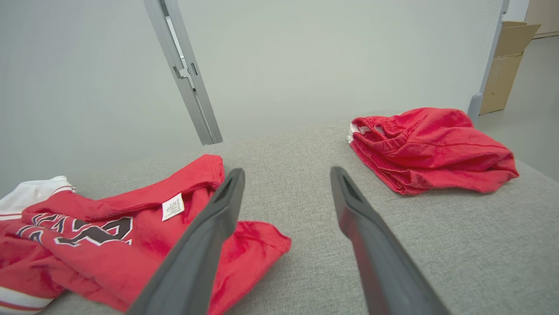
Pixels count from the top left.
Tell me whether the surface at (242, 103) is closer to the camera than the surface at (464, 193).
no
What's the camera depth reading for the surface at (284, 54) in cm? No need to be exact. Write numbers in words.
sixty-four centimetres
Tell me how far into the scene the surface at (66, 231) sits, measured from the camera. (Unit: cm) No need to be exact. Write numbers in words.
twenty-four centimetres
